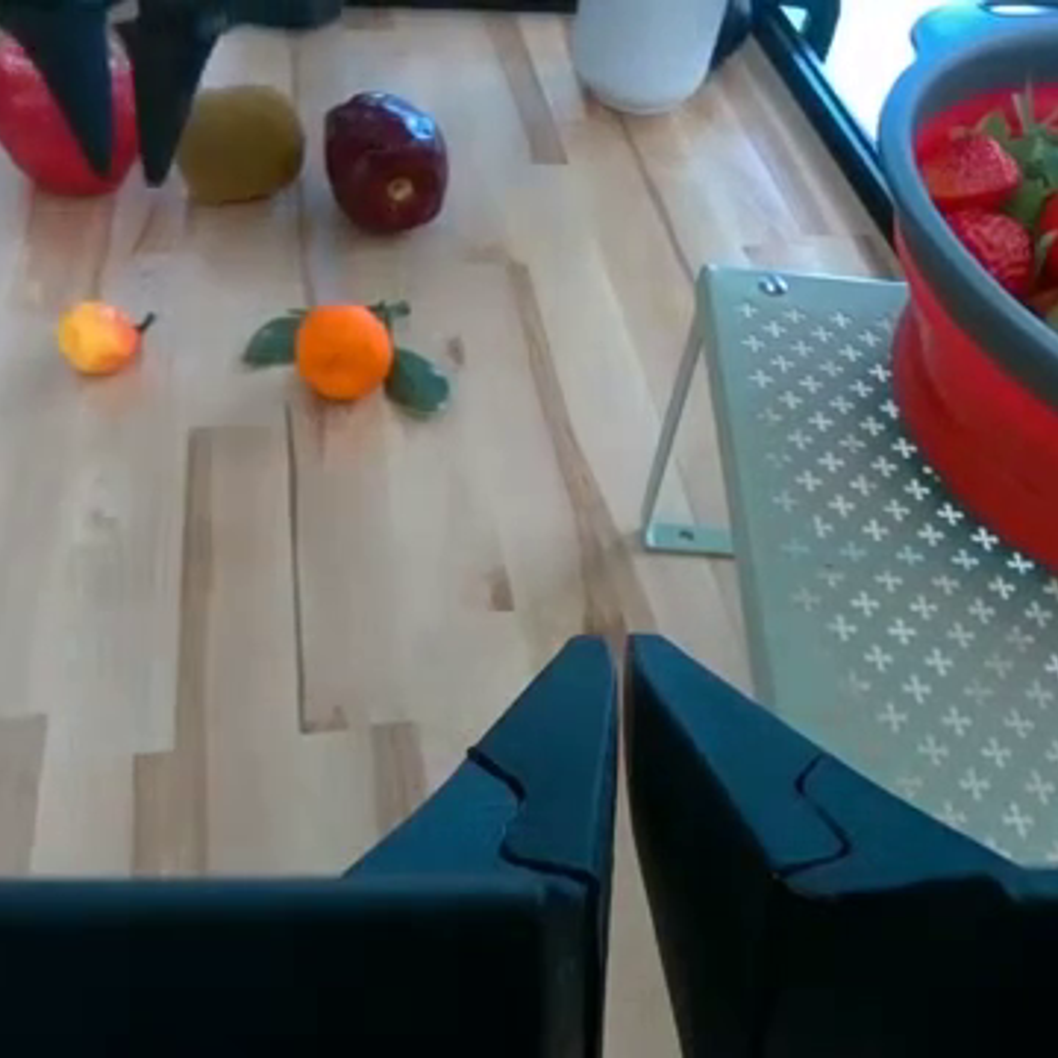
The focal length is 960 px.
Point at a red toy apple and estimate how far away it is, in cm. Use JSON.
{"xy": [27, 121], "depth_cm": 47.6}
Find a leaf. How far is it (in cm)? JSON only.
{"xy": [418, 383], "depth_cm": 45.1}
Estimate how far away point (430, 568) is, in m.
0.397
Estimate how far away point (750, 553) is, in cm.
25.0
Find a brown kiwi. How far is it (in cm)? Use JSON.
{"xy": [242, 142], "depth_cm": 49.1}
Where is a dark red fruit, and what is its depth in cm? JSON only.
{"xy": [974, 174], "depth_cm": 25.8}
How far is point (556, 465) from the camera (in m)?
0.439
